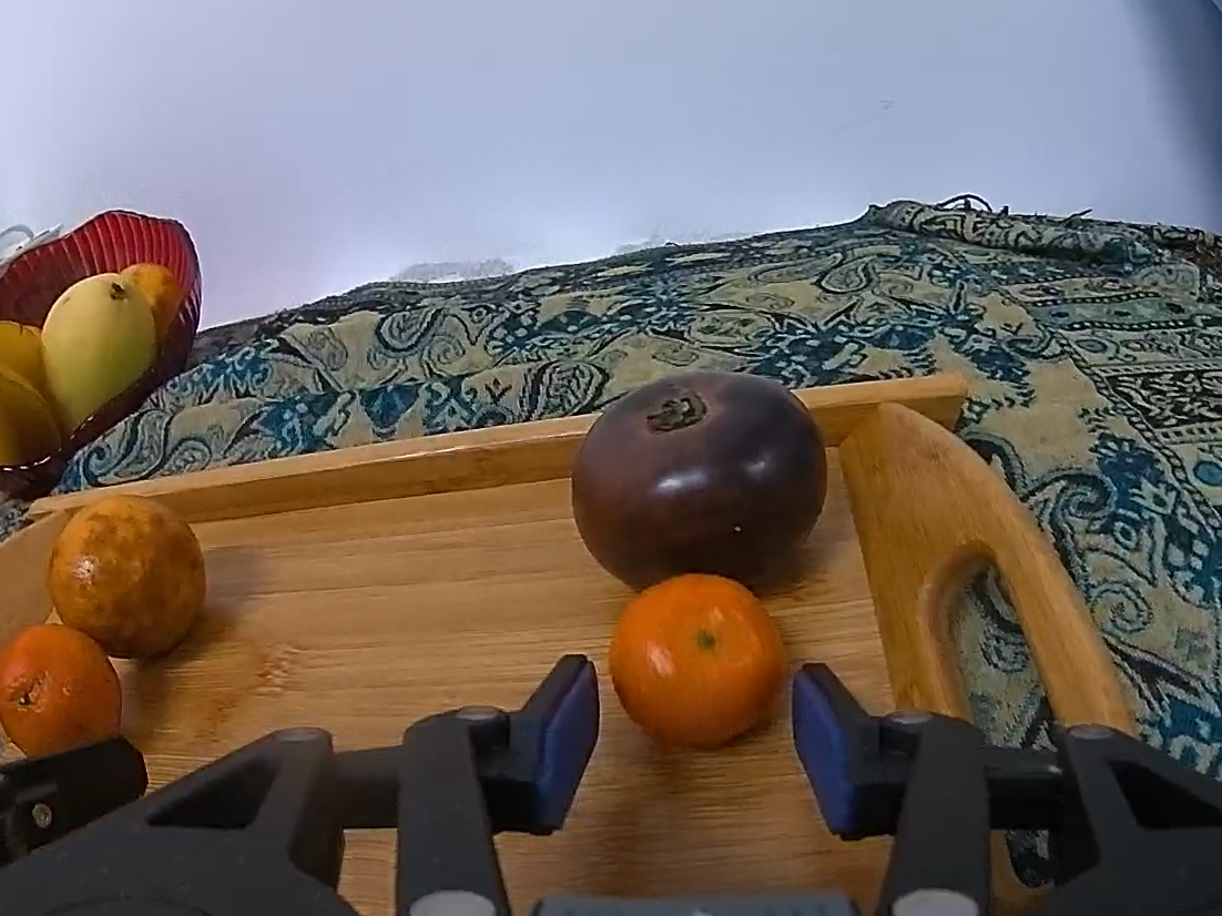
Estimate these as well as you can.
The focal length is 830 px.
Trimming the image upward from its lower edge, which of the small orange at (698, 662) or the small dark red fruit at (698, 472) is the last to be trimmed off?
Answer: the small dark red fruit
If your eyes travel up the frame, which of the small dark red fruit at (698, 472) or the small orange at (698, 662) is the final one they meet?
Answer: the small dark red fruit
